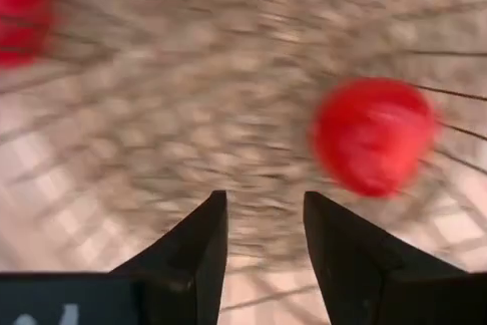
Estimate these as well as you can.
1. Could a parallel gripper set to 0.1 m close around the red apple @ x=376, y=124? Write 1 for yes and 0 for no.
1
